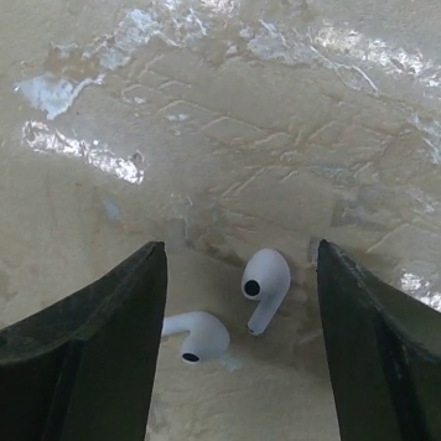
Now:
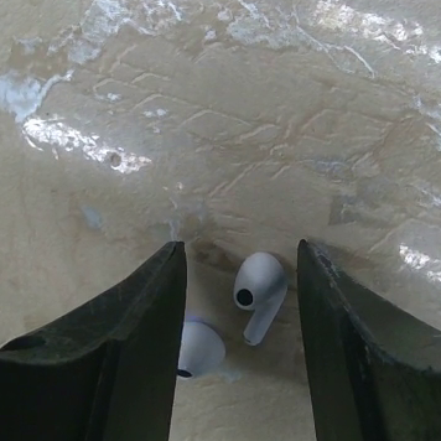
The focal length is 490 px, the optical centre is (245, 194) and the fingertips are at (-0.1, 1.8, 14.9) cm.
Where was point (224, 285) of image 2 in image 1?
[232, 278]
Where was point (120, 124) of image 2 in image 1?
[144, 126]
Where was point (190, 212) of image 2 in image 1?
[203, 209]
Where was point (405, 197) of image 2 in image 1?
[401, 204]
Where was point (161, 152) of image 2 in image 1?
[180, 153]
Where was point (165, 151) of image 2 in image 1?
[184, 152]
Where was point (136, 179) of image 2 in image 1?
[156, 176]
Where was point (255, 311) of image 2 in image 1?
[260, 303]
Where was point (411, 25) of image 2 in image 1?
[412, 50]
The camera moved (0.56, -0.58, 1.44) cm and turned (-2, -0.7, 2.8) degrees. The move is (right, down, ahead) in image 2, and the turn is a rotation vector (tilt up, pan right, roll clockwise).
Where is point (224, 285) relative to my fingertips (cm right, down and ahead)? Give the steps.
In image 1: (232, 278)
Lens distortion: small
Without the rotation = (232, 278) rotated by (2, 0.7, -2.8) degrees = (242, 261)
Disparity in y = 261 - 285 = -24 px
Pixels from centre = 261 - 194 = 67 px
Depth = (focal length × move down - pixels from centre × move ahead) / disparity = (490 × (-0.58) - 67 × 1.44) / (-24) = (-284.2 - 96.48) / (-24) = -380.68 / (-24) = 15.9 cm
Right of the camera = (x - centre x) × depth / focal length = (224 - 245) × 15.9 / 490 = -0.7 cm
Down from the camera = (y - centre y) × depth / focal length = (285 - 194) × 15.9 / 490 = 3.0 cm
From the fingertips = (right, down, depth) - fingertips = (-0.7, 3.0, 15.9) - (-0.1, 1.8, 14.9) = (-0.6, 1.2, 1.0) cm
Between the fingers? maybe
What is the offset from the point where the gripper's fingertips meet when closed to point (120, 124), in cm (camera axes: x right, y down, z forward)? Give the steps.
In image 1: (144, 126)
Lens distortion: small
Without the rotation = (144, 126) rotated by (2, 0.7, -2.8) degrees = (146, 114)
Disparity in x = 146 - 120 = 26 px
Pixels from centre = 146 - 245 = -99 px
Depth = (focal length × move right - pixels from centre × move ahead) / disparity = (490 × 0.56 - (-99) × 1.44) / 26 = (274.4 - (-142.56)) / 26 = 416.96 / 26 = 16.0 cm
Right of the camera = (x - centre x) × depth / focal length = (120 - 245) × 16.0 / 490 = -4.1 cm
Down from the camera = (y - centre y) × depth / focal length = (124 - 194) × 16.0 / 490 = -2.3 cm
From the fingertips = (right, down, depth) - fingertips = (-4.1, -2.3, 16.0) - (-0.1, 1.8, 14.9) = (-4.0, -4.1, 1.1) cm
Between the fingers? no
